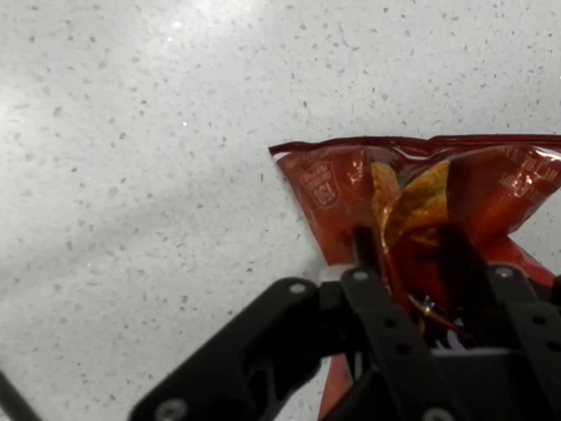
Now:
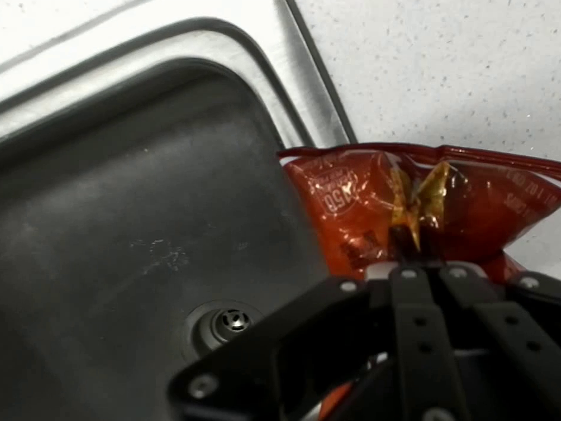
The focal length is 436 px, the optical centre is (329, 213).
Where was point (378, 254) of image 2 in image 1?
moved
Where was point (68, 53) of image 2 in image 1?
out of view
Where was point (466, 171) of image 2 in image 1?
moved
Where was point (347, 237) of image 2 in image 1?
moved
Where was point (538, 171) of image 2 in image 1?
moved
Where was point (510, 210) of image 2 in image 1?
moved
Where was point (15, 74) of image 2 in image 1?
out of view
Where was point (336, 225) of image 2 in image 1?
moved
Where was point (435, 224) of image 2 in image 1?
moved
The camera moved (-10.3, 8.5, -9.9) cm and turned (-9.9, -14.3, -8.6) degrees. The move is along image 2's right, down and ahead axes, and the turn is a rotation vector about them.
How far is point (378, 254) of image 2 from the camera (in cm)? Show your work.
Same point in image 1: it moved, so can't triangulate
Estimated depth ≈ 16.5 cm
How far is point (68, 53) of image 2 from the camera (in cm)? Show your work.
Same point in image 1: out of view, so can't triangulate
Estimated depth ≈ 28.8 cm
